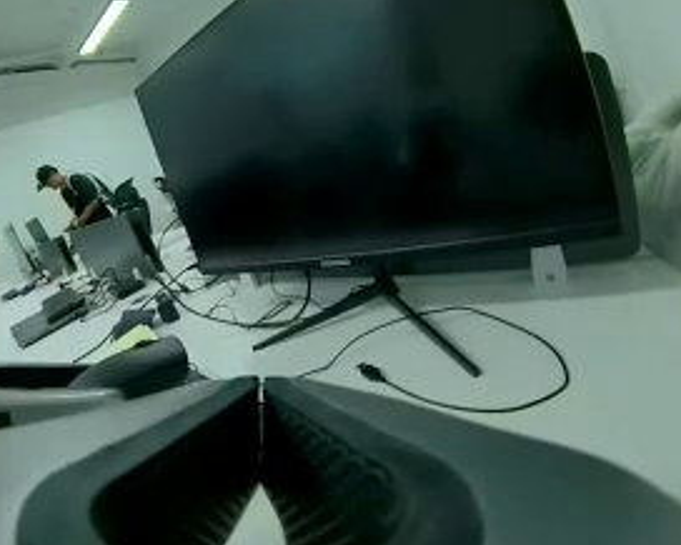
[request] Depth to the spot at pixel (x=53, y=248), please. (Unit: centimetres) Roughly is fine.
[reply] 181 cm
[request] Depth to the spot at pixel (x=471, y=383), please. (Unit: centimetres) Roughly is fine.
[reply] 38 cm
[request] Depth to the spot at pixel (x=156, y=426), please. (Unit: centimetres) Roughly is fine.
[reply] 8 cm
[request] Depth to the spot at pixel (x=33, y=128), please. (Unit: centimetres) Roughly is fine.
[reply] 355 cm
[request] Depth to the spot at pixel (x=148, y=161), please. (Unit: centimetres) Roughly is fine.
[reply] 459 cm
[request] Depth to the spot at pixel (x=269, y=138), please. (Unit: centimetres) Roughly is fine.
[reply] 44 cm
